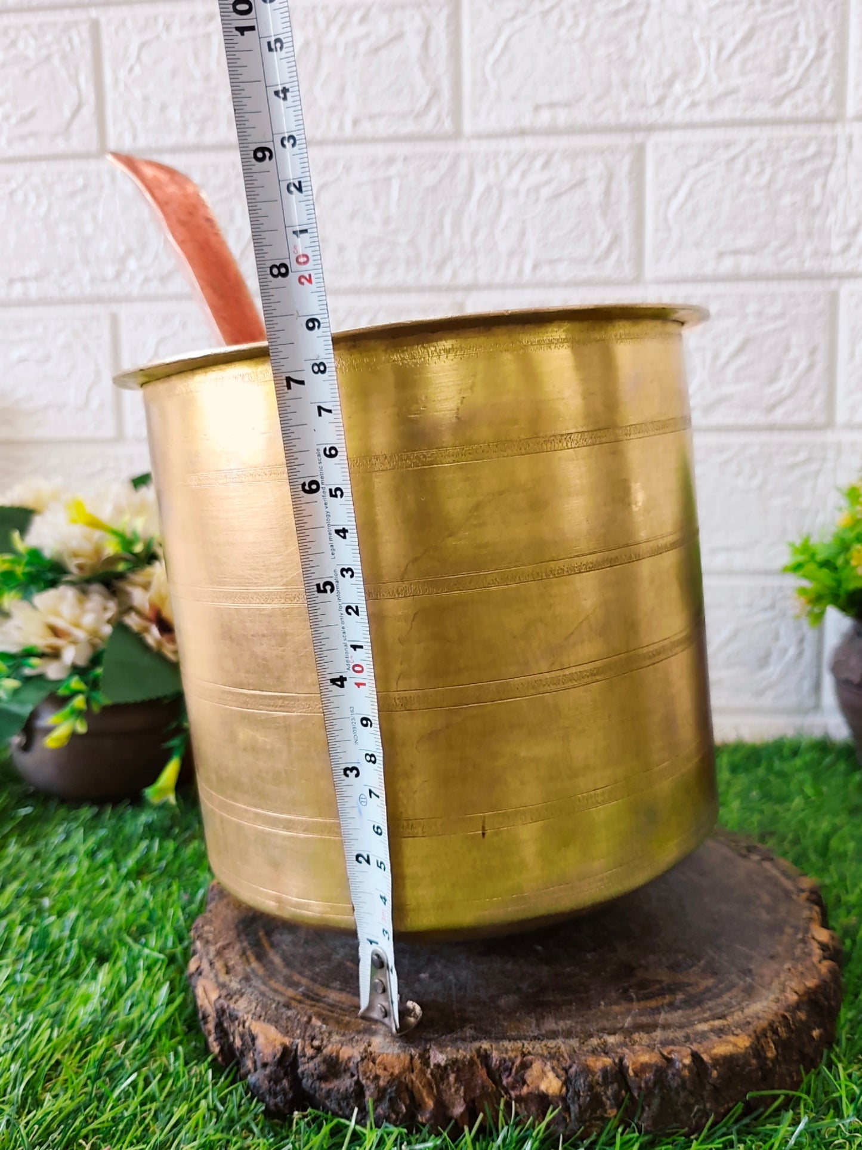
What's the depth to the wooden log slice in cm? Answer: Looks like 39.4 cm.
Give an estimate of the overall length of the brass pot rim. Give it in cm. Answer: around 16.2 cm
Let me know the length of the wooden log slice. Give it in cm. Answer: around 18.2 cm
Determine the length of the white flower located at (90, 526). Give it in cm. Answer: It comes to about 5.8 cm.
